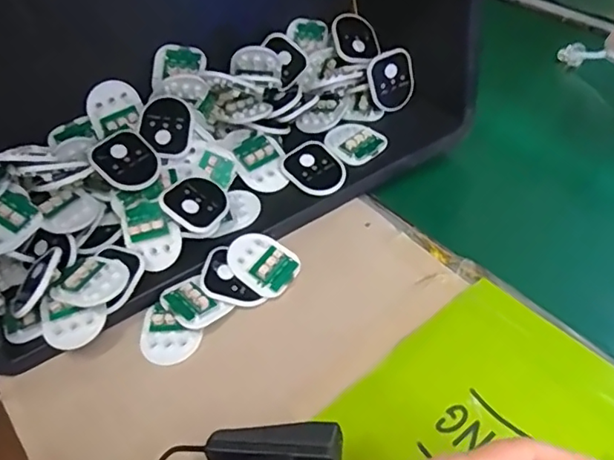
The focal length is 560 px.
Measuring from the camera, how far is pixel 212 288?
44.7 centimetres

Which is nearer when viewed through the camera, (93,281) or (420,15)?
(93,281)

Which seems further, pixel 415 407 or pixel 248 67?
pixel 248 67

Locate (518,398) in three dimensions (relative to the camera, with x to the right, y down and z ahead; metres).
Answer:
(0.142, 0.113, 0.374)

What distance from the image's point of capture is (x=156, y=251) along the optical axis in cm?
46.4

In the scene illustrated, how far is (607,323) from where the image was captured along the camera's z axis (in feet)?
2.090

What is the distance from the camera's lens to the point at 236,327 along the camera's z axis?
43.8 cm

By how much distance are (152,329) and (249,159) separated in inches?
6.96

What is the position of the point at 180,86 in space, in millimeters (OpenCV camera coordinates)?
(-118, -134, 518)

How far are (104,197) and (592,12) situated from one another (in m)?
0.714

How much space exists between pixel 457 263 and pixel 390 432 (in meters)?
0.155

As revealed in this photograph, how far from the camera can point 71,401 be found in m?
0.423

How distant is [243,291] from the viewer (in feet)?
1.471

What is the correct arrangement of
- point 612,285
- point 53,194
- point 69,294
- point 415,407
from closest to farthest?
point 415,407 → point 69,294 → point 53,194 → point 612,285

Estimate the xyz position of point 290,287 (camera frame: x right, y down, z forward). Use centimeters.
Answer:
(-1.3, 4.7, 45.8)

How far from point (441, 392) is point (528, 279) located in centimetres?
33.1

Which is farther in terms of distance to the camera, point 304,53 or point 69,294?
point 304,53

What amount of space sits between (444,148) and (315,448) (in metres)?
0.350

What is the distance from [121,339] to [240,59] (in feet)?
0.932

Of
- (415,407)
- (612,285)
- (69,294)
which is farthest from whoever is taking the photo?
(612,285)

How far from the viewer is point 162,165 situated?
0.490 m

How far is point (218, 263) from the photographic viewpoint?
458mm

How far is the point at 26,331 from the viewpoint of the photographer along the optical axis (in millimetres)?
434
